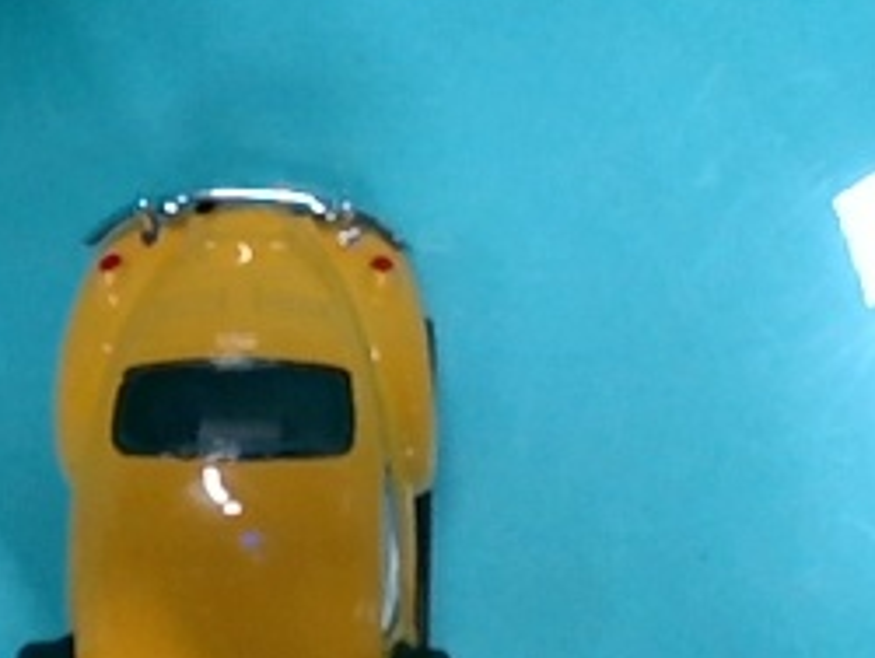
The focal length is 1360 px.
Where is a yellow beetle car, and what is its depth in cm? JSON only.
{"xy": [246, 421], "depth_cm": 14.1}
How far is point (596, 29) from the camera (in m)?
0.168
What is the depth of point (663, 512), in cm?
18.2
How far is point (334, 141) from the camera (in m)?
0.173
